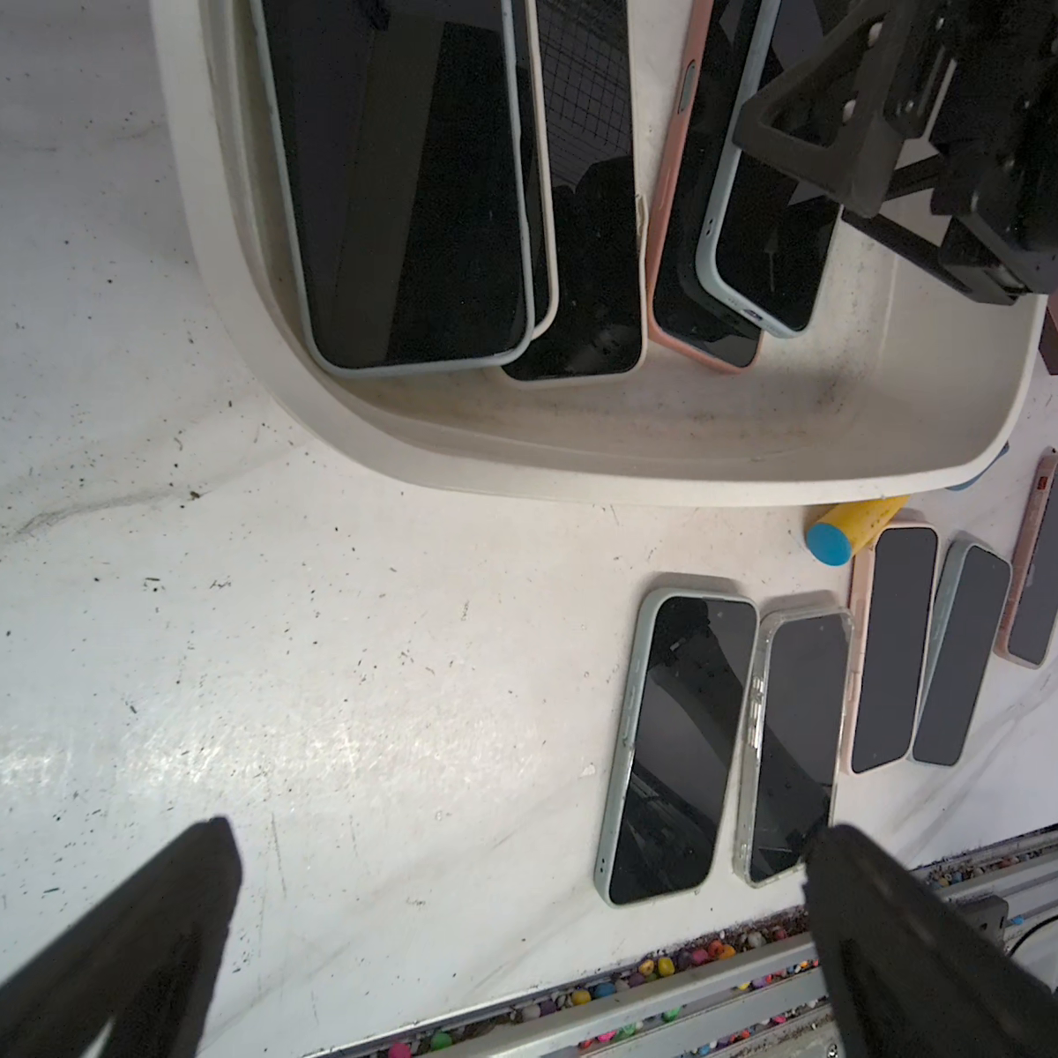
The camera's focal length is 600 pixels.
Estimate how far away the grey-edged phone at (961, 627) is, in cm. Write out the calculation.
Physical size: about 15.2 cm
Endpoints: (927, 763), (983, 545)
Apparent size = sqrt((983 - 927)^2 + (763 - 545)^2) = 225 px
Distance from the camera = focal length * physical size / apparent size = 600 * 15.2 / 225 = 40.5 cm
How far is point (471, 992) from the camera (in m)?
0.269
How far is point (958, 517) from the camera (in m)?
0.425
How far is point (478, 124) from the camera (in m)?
0.190
